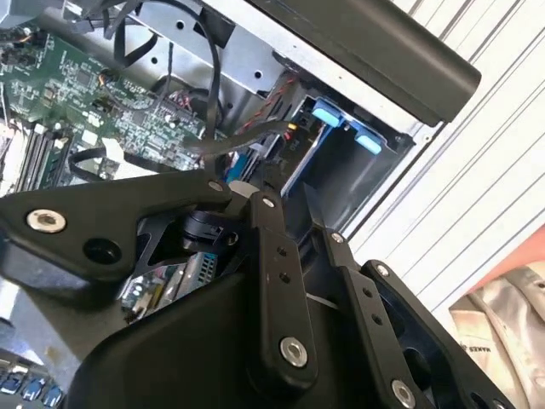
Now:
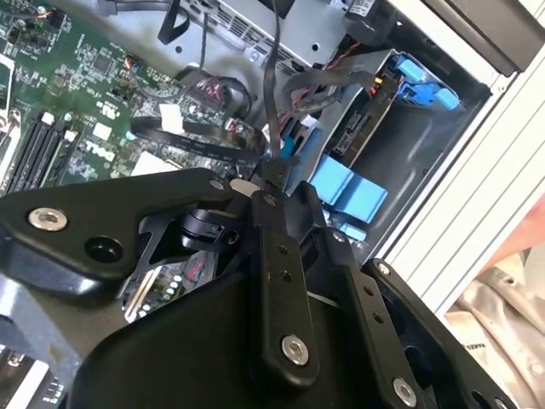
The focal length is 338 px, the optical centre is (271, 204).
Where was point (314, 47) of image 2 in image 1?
[257, 74]
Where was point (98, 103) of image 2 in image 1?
[84, 113]
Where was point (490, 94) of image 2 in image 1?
[413, 143]
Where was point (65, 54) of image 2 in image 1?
[51, 70]
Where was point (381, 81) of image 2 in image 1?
[294, 127]
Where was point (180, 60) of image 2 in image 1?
[156, 71]
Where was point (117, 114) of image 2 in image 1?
[101, 122]
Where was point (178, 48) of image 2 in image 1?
[154, 59]
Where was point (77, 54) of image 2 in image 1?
[61, 70]
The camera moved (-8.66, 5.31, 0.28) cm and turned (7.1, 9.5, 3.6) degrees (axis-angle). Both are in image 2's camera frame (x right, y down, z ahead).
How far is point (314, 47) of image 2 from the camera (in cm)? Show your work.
In image 1: (257, 74)
Lens distortion: small
Corrected for the turn = (257, 74) rotated by (-7.1, -9.5, -3.6) degrees = (195, 121)
Parallax in x = 195 - 314 = -119 px
Pixels from centre = 195 - 271 = -76 px
Depth = (focal length * move right - pixels from centre * move ahead) / parallax = (338 * (-8.66) - (-76) * 0.28) / (-119) = (-2927.08 - (-21.28)) / (-119) = -2905.8 / (-119) = 24.4 cm
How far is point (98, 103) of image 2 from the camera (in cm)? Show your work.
In image 1: (84, 113)
Lens distortion: small
Corrected for the turn = (84, 113) rotated by (-7.1, -9.5, -3.6) degrees = (4, 164)
Parallax in x = 4 - 98 = -94 px
Pixels from centre = 4 - 271 = -267 px
Depth = (focal length * move right - pixels from centre * move ahead) / parallax = (338 * (-8.66) - (-267) * 0.28) / (-94) = (-2927.08 - (-74.76)) / (-94) = -2852.32 / (-94) = 30.3 cm
